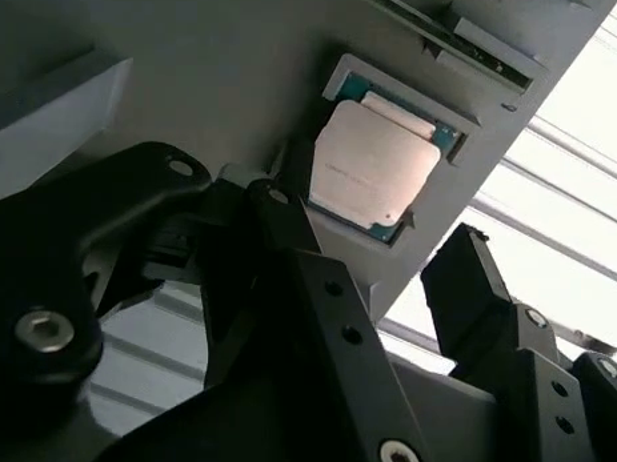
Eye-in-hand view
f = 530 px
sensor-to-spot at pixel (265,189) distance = 11.3 cm
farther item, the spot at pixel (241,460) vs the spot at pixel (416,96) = the spot at pixel (416,96)
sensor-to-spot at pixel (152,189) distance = 9.8 cm
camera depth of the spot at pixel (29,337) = 6.2 cm
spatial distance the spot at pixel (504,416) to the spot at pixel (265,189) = 6.4 cm
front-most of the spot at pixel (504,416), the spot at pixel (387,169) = the spot at pixel (504,416)
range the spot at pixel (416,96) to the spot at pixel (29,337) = 15.3 cm
